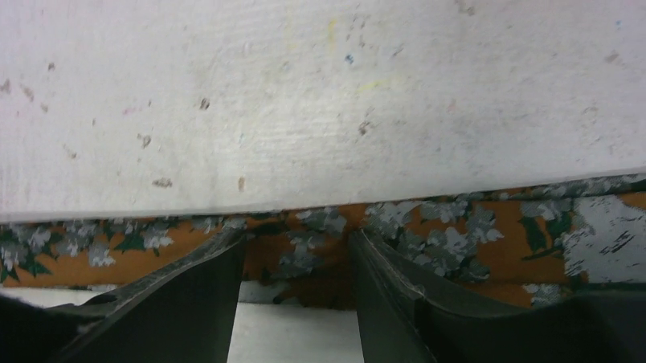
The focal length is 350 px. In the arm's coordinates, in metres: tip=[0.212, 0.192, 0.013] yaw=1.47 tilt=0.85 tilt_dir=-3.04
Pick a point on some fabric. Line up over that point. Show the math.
Fabric: at (536, 244)
Going straight down, the gripper lands at: (299, 232)
Offset right in the image: about 0.096 m
Offset up in the image: about -0.002 m
Image right, in the arm's axes = (cos(yaw), sin(yaw)) = (cos(1.47), sin(1.47)) = (0.101, 0.995)
Image up, in the arm's axes = (-sin(yaw), cos(yaw)) = (-0.995, 0.101)
Move = offset right * image right + offset up * image up = 0.096 * (0.101, 0.995) + (-0.002) * (-0.995, 0.101) = (0.012, 0.095) m
Target = tip + move = (0.212, 0.192) + (0.012, 0.095) = (0.224, 0.287) m
Distance to move = sqrt(0.012^2 + 0.095^2) = 0.096 m
Lined up before the move (within 0.02 m)? 0.096 >= 0.02, so no
